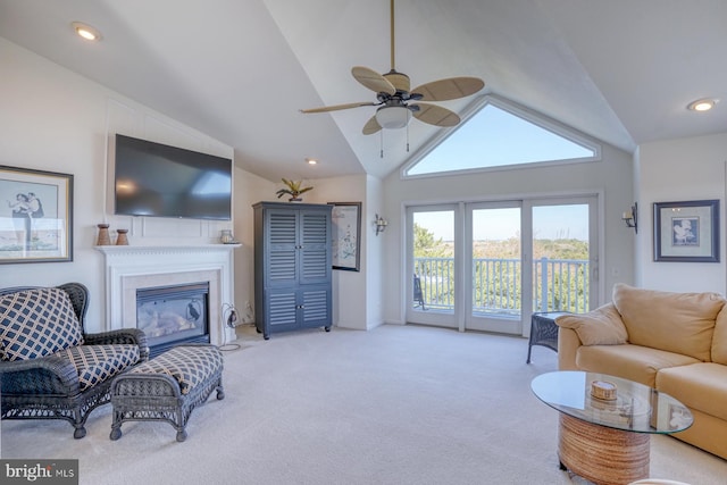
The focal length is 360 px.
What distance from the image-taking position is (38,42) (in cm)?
305

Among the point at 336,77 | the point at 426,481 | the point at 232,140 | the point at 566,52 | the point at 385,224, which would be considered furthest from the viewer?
the point at 385,224

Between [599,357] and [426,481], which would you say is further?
[599,357]

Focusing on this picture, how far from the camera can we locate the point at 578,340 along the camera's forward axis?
10.1ft

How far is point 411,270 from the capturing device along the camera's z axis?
5.89 m

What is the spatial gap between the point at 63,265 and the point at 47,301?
20.8 inches

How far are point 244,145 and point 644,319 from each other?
486 cm

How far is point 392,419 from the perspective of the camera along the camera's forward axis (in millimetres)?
2729

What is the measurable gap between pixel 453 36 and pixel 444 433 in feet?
11.8

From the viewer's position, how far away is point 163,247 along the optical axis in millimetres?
3979

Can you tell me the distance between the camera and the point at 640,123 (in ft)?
11.0

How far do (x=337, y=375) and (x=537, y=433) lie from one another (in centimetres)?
185

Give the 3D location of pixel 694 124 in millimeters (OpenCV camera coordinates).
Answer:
(3062, -1093, 3316)

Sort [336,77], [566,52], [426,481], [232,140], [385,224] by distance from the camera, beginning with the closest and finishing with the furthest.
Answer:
[426,481], [566,52], [336,77], [232,140], [385,224]

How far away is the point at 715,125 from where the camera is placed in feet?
10.9

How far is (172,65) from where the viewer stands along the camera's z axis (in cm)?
331

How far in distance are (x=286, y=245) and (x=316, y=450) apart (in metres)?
3.22

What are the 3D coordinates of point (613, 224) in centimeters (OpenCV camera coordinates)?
(312, -23, 447)

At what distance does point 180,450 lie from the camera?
2.33 metres

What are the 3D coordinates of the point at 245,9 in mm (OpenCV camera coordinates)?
(-911, -1804, 2777)

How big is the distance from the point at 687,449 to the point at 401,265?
12.9ft

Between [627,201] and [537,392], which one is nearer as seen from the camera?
[537,392]

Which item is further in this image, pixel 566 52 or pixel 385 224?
pixel 385 224
